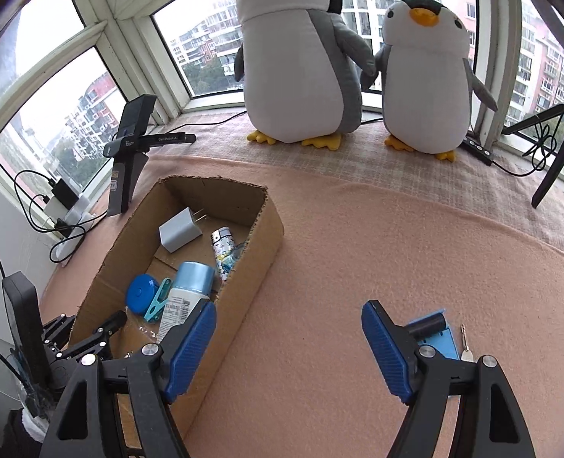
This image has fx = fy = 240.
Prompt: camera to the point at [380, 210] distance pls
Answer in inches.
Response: Roughly 9.3 inches.

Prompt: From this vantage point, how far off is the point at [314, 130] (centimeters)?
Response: The camera is 30.2 centimeters from the point at [314, 130].

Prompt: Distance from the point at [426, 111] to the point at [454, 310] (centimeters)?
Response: approx 22.0 centimeters

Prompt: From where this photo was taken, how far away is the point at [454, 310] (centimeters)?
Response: About 15.9 centimeters.

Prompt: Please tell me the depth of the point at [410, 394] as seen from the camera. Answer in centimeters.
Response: Roughly 5.1 centimeters from the viewpoint.

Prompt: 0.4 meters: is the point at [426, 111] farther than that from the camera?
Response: no

